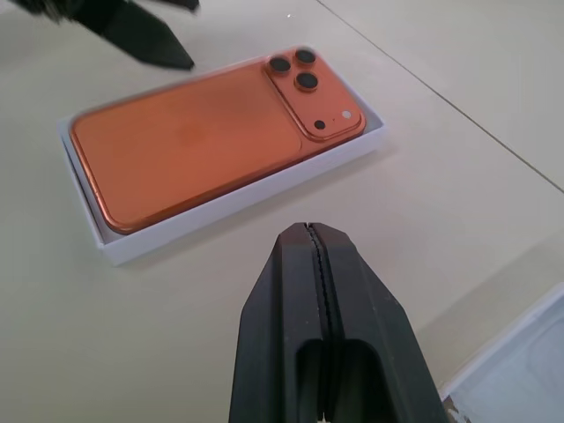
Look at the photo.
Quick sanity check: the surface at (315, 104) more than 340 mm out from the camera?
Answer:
no
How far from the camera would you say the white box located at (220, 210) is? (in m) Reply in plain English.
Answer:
The white box located at (220, 210) is at a depth of 0.190 m.
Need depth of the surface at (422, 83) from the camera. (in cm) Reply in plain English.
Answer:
Measured from the camera, the surface at (422, 83) is 27.7 cm away.
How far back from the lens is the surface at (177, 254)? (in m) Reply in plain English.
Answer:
The surface at (177, 254) appears at a camera distance of 0.185 m.
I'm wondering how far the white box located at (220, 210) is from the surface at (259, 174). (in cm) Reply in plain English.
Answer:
The surface at (259, 174) and the white box located at (220, 210) are 2.9 cm apart.
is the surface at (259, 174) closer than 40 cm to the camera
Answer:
yes
